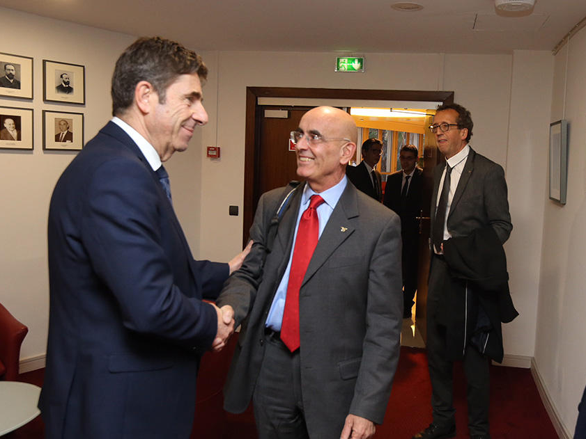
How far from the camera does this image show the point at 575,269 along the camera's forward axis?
356 cm

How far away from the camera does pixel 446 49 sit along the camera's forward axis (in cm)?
496

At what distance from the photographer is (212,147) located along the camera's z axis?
18.5ft

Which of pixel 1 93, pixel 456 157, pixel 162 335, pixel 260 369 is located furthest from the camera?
pixel 1 93

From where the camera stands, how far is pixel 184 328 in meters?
1.50

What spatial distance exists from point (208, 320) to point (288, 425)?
0.69 metres

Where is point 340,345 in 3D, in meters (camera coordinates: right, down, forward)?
(0.17, 0.44, 1.96)

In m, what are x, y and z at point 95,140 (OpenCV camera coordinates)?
(-0.56, -0.22, 1.56)

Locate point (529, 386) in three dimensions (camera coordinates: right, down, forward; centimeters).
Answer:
(193, 136, 453)

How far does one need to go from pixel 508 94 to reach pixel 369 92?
1267 millimetres

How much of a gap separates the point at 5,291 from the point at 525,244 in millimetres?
4345

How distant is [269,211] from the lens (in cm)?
218

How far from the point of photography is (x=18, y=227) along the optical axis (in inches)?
172

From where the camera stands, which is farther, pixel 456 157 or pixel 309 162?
pixel 456 157

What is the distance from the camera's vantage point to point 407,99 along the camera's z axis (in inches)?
210

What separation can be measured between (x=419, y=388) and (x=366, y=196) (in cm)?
272

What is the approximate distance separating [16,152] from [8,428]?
8.05 feet

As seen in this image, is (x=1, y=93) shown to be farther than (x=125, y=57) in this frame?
Yes

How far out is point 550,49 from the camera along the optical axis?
4.75 m

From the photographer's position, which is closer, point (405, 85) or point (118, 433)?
point (118, 433)

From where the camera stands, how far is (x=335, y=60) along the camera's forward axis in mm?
5357

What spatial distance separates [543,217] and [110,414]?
4.32 meters

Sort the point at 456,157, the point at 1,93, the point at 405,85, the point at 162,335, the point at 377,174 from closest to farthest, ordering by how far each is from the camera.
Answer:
the point at 162,335 < the point at 456,157 < the point at 1,93 < the point at 405,85 < the point at 377,174
